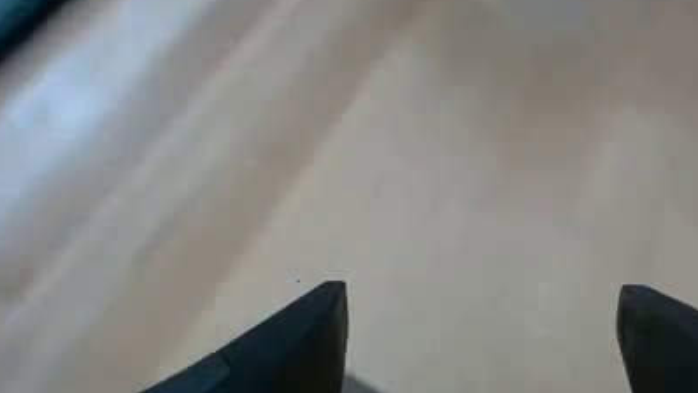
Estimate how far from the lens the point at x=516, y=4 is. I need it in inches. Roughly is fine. 14in
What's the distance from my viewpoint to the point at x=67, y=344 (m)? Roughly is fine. 0.30m
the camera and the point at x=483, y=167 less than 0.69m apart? yes
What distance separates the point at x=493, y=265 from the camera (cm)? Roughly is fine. 27cm
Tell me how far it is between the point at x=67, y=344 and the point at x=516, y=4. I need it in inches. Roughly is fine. 13in
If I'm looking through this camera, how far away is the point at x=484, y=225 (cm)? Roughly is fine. 28cm
